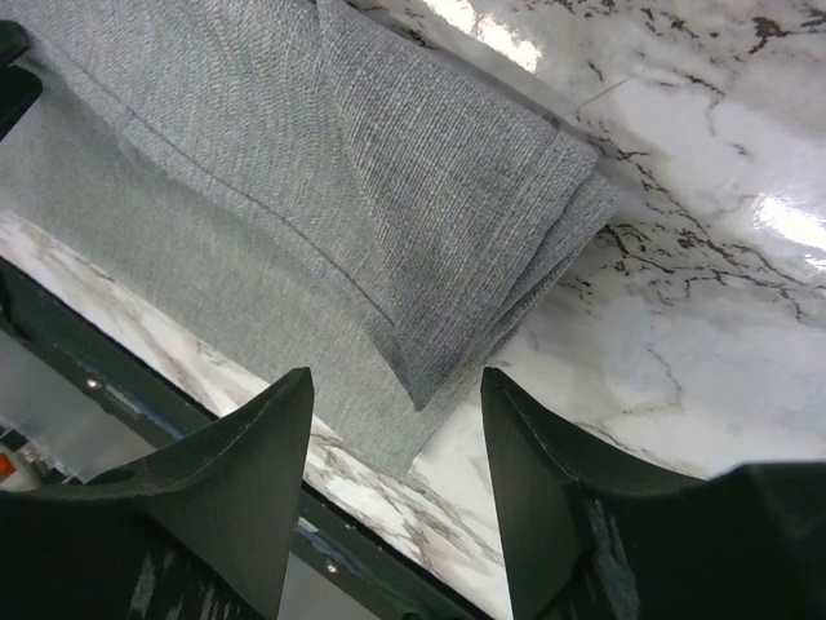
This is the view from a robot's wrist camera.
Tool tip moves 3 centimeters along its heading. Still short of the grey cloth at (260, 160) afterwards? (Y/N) Y.
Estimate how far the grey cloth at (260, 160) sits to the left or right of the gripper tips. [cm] 4.2 centimeters to the left.
